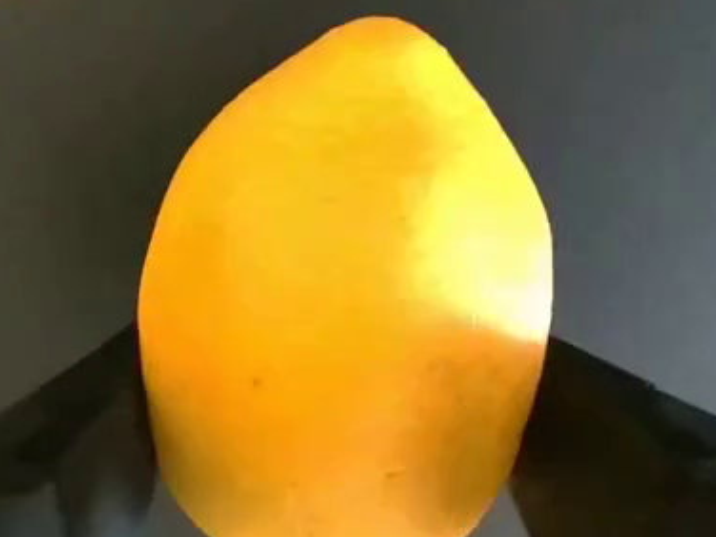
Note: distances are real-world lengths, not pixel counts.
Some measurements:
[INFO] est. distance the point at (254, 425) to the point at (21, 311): 80 mm
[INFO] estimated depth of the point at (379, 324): 74 mm
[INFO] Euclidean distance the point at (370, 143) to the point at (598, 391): 41 mm
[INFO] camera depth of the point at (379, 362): 75 mm
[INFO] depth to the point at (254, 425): 77 mm
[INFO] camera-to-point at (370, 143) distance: 74 mm
